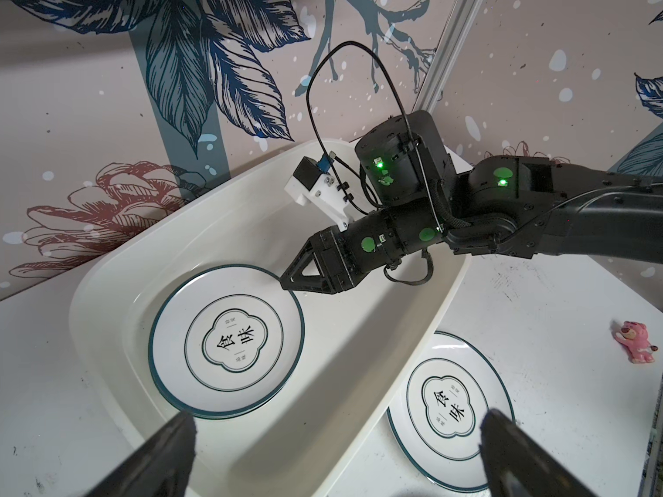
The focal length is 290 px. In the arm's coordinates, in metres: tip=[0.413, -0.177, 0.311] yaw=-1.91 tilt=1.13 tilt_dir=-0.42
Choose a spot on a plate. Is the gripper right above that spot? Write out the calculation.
Plate: pixel (227, 333)
Going straight down, the gripper lands at: (289, 477)
Error right in the picture ≈ -0.092 m
Error up in the picture ≈ 0.139 m
Picture right, in the arm's axes = (cos(yaw), sin(yaw)) = (cos(-1.91), sin(-1.91)) = (-0.333, -0.943)
Picture up, in the arm's axes = (-sin(yaw), cos(yaw)) = (0.943, -0.333)
Move = error right × picture right + error up × picture up = -0.092 × (-0.333, -0.943) + 0.139 × (0.943, -0.333) = (0.162, 0.040) m
Goal = tip + move = (0.413, -0.177) + (0.162, 0.040) = (0.575, -0.137) m
Distance to move = √(0.162² + 0.040²) = 0.167 m
Lined up (within 0.02 m)? 0.167 ≥ 0.02, so no
